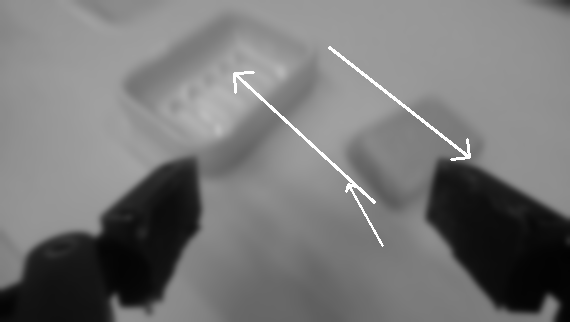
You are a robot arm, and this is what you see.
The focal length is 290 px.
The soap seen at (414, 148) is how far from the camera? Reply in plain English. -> Roughly 18.1 cm.
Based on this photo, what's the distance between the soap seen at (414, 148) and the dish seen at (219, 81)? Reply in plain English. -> approx 15.0 cm
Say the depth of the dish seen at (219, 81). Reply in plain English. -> Roughly 22.8 cm from the viewpoint.
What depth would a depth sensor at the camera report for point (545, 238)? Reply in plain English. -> 6.0 cm.
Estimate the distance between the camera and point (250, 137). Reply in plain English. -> Approximately 21.3 cm.
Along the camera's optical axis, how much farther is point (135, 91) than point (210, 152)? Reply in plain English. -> Approximately 2.9 cm.
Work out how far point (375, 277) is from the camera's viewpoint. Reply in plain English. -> 16.8 cm.
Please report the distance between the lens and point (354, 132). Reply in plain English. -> Its depth is about 22.1 cm.
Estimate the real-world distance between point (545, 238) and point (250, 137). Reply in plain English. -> Approximately 17.5 cm.
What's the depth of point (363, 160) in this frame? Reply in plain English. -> I'd say 18.4 cm.
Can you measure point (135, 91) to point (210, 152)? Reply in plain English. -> Roughly 7.8 cm.
